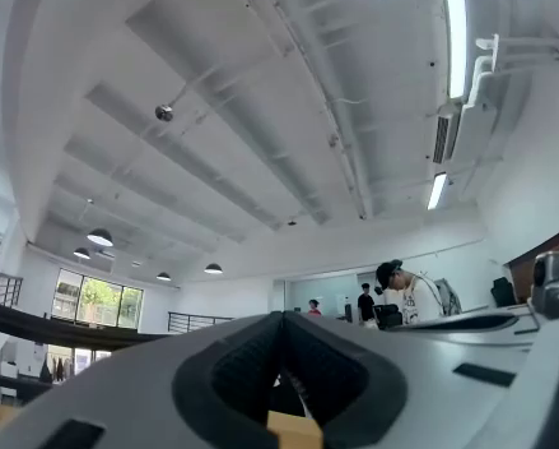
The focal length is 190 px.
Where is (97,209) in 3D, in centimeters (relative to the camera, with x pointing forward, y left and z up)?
(406.8, 498.1, 36.1)

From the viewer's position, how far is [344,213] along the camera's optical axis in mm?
5024

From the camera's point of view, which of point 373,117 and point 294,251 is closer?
point 373,117

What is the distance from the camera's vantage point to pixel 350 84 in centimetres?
192.6

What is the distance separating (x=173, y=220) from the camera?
16.715 feet

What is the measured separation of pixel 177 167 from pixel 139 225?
2.555m

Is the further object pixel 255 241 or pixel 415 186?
pixel 255 241

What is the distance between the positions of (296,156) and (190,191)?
2.662m

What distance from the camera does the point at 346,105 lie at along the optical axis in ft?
7.113

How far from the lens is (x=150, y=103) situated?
2.232 meters

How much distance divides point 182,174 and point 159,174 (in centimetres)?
54.8

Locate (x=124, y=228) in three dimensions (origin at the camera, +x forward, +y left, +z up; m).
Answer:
(4.957, 4.768, -0.172)

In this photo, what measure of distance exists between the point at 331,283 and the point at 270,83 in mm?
5019

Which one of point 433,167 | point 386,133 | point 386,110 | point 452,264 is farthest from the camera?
point 452,264

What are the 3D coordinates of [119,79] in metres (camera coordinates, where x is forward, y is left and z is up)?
(1.787, 2.237, 2.002)

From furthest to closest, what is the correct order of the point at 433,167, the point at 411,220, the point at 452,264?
the point at 411,220, the point at 452,264, the point at 433,167

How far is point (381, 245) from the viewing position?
14.662 ft

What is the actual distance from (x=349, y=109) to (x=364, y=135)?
0.567m

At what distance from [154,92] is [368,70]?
2.818 metres

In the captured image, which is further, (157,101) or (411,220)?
(411,220)

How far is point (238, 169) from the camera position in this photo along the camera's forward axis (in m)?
3.680

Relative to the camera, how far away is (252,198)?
15.225ft

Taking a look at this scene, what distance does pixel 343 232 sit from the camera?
5092 mm
